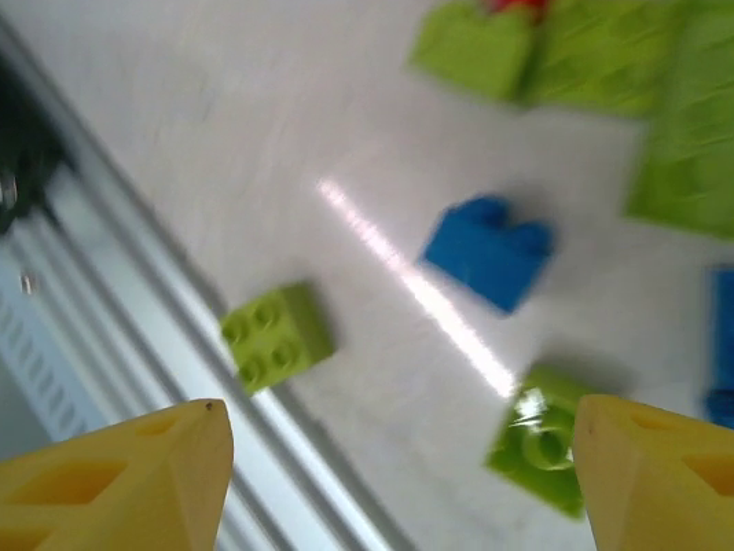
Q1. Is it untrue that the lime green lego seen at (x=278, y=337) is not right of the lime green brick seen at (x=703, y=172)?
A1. No.

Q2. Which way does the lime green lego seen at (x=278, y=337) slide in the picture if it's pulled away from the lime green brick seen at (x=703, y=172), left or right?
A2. Left.

